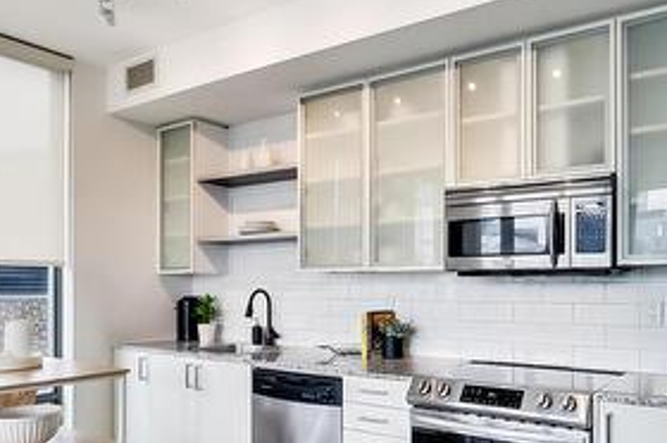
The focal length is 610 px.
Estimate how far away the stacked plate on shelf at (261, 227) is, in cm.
390.3
